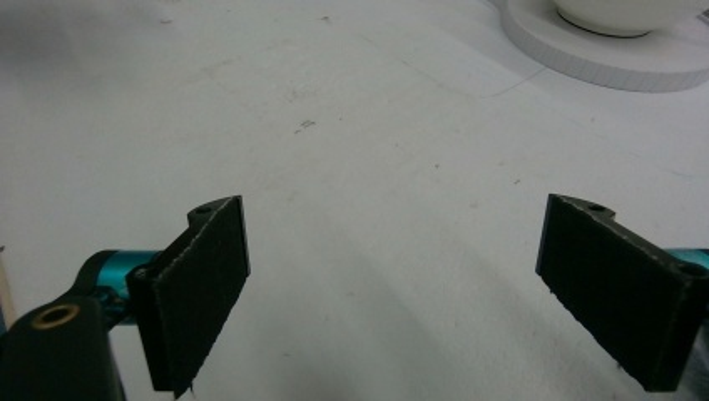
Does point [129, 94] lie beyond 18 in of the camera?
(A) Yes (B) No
B
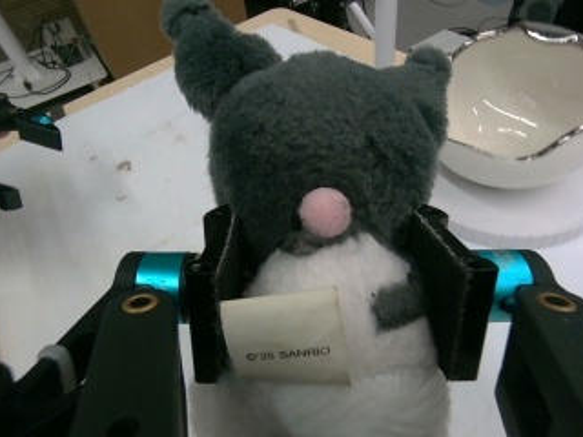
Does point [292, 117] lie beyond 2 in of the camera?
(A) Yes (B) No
A
